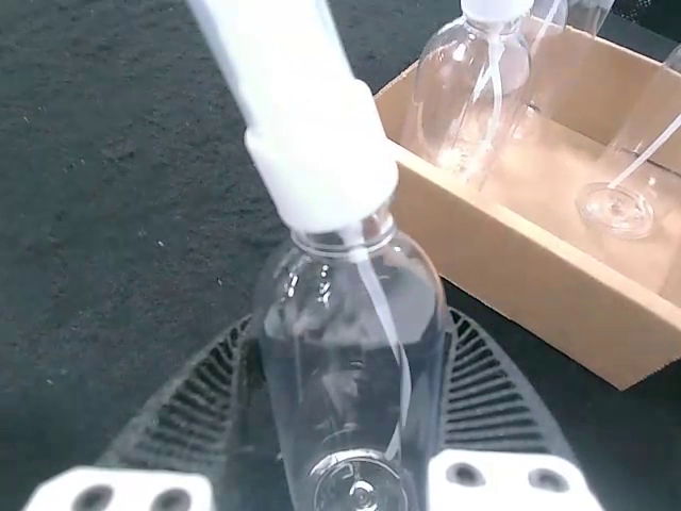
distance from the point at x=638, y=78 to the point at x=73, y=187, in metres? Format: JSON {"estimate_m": 0.284}
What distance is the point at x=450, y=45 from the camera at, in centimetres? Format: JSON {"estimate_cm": 17.4}
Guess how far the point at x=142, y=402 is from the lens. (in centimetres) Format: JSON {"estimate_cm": 18.3}
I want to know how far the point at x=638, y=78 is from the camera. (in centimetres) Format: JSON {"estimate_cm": 23.8}
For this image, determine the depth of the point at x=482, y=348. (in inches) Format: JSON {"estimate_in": 4.4}
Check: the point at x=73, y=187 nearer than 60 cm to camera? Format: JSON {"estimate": true}
